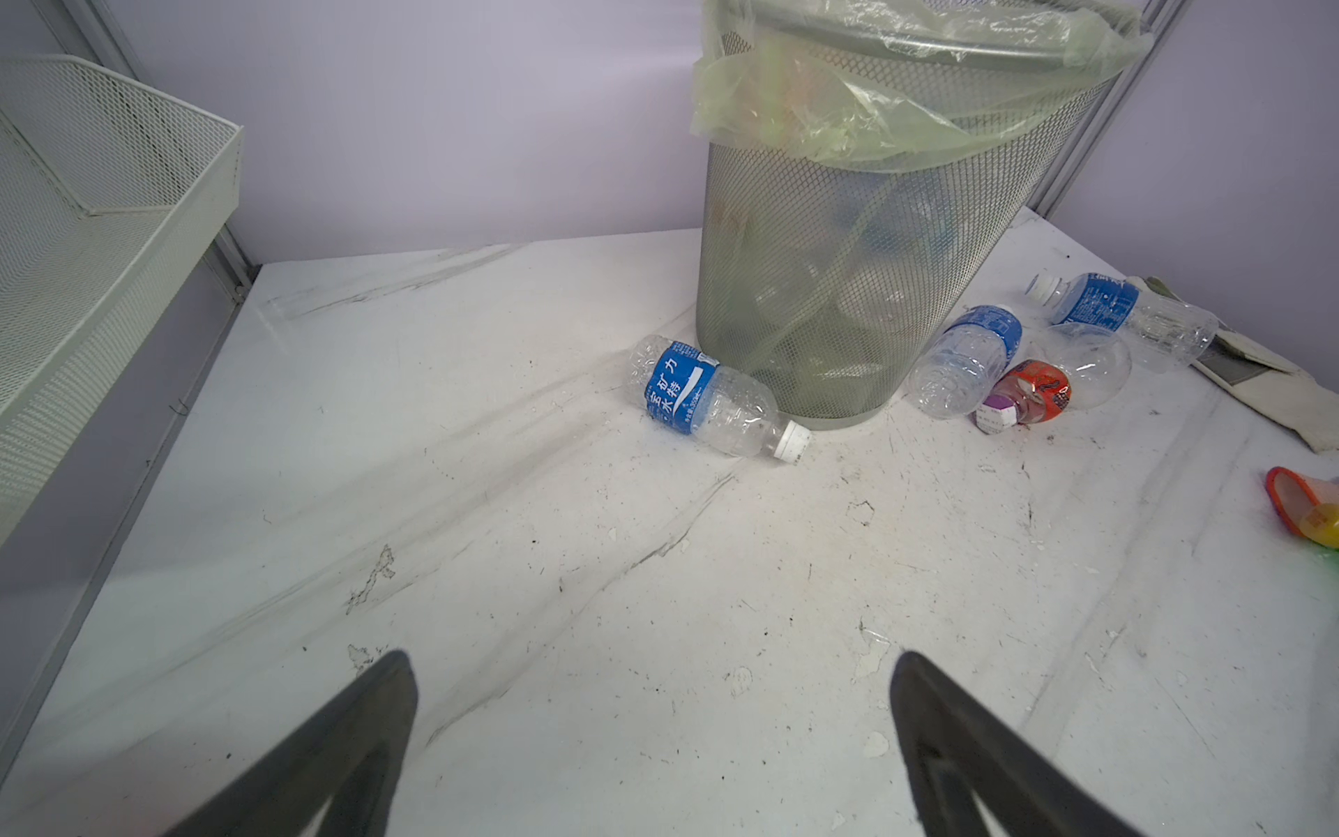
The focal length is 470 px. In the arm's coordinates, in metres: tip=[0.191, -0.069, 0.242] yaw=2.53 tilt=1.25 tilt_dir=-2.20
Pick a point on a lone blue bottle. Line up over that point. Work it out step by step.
Lone blue bottle: at (707, 397)
Spot straight below the gripper: (627, 829)
Error right in the image: about 0.055 m
Error up in the image: about 0.250 m
Image right, in the arm's axes = (cos(yaw), sin(yaw)) = (cos(2.53), sin(2.53)) = (-0.819, 0.574)
Image up, in the arm's axes = (-sin(yaw), cos(yaw)) = (-0.574, -0.819)
Move = error right * image right + error up * image up = 0.055 * (-0.819, 0.574) + 0.250 * (-0.574, -0.819) = (-0.189, -0.173) m
New position = tip + move = (0.191, -0.069) + (-0.189, -0.173) = (0.002, -0.242) m
Length of the move = sqrt((-0.189)^2 + (-0.173)^2) = 0.256 m
Lined up already (within 0.02 m)? 0.256 >= 0.02, so no
